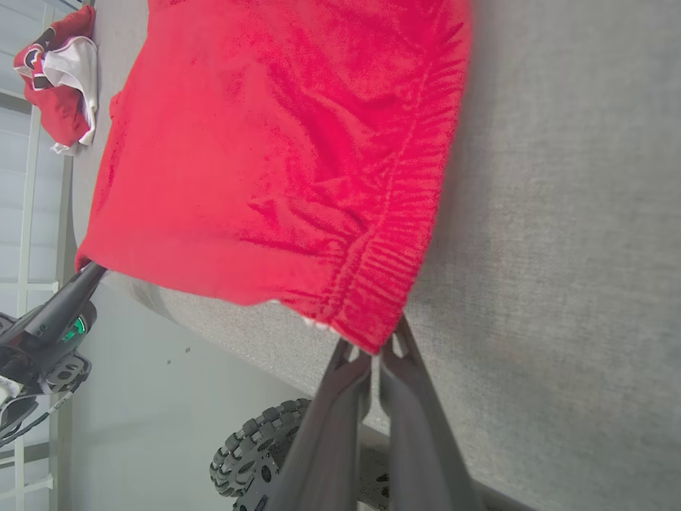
What's the range from the camera to the spot at (578, 444)?
A) 8.5 centimetres
B) 14.7 centimetres
A) 8.5 centimetres

depth from camera for the garment seen at (272, 163)
A) 72.2 centimetres
B) 15.0 centimetres
C) 32.9 centimetres
D) 6.8 centimetres
B) 15.0 centimetres

Give me the range from the camera to the spot at (448, 119).
A) 13.9 centimetres
B) 9.9 centimetres
C) 27.5 centimetres
D) 19.5 centimetres
B) 9.9 centimetres

does the spot at (425, 74) exceed 5 centimetres in distance from the camera
A) Yes
B) No
A) Yes

